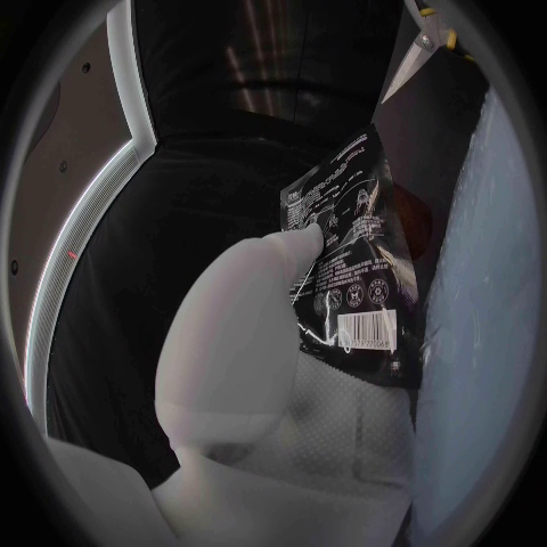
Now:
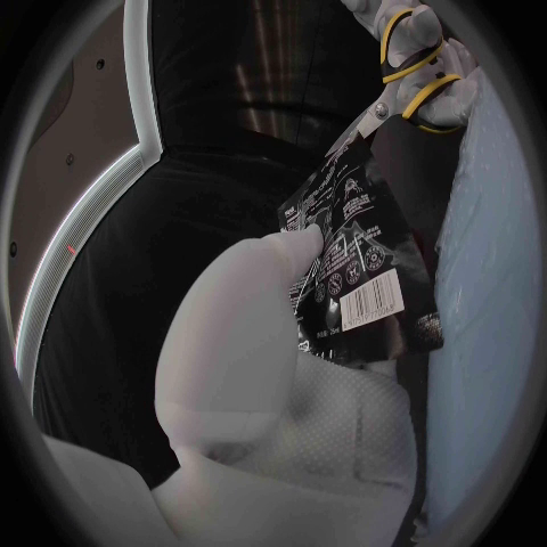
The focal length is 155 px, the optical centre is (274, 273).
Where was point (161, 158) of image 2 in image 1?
[155, 151]
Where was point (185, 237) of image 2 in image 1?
[185, 226]
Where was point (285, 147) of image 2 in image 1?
[282, 126]
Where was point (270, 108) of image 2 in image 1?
[264, 87]
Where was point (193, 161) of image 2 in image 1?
[188, 149]
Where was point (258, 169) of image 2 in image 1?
[255, 150]
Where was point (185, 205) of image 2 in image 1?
[183, 194]
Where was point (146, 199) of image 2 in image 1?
[143, 194]
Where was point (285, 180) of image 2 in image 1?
[284, 159]
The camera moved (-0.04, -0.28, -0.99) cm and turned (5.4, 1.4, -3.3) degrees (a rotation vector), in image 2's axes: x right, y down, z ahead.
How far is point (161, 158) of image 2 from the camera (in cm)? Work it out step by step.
Match in image 1: (155, 151)
Lens distortion: too large to triangulate
Estimated depth: about 96.5 cm
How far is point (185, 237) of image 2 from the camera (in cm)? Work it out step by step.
Match in image 1: (185, 226)
Lens distortion: too large to triangulate
Estimated depth: about 70.5 cm
